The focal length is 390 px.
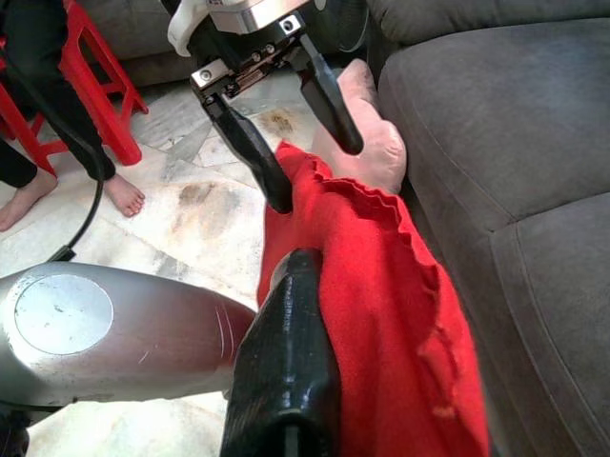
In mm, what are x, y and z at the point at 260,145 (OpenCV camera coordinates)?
(-27, -48, 232)

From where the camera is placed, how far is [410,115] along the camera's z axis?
81.6 cm

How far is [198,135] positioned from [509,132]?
1.06 metres

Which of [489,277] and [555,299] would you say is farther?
[489,277]

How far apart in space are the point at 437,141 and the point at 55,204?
1.20m

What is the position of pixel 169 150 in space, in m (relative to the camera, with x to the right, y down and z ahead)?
(-0.476, -0.256, 1.345)

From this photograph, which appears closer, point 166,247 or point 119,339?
point 119,339

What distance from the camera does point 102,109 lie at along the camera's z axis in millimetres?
1178

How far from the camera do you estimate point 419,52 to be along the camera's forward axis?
0.83 meters

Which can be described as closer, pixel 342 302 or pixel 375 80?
pixel 342 302

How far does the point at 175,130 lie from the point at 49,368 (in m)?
1.30

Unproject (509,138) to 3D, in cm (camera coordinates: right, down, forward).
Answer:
(33.0, -13.8, 61.6)

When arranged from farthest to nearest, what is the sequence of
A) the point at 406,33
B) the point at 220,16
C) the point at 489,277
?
the point at 406,33
the point at 489,277
the point at 220,16

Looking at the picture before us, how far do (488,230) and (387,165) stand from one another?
0.29 m

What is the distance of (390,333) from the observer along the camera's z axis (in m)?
0.06

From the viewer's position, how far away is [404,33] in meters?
0.83

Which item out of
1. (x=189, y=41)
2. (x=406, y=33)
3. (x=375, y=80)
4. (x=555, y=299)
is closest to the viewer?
(x=189, y=41)

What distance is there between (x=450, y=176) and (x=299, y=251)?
0.67 m

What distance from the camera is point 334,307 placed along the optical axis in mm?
66

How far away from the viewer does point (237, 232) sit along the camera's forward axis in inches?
43.42

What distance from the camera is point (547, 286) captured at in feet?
1.61

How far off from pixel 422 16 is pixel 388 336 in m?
0.90

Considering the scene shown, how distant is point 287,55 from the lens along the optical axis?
244mm
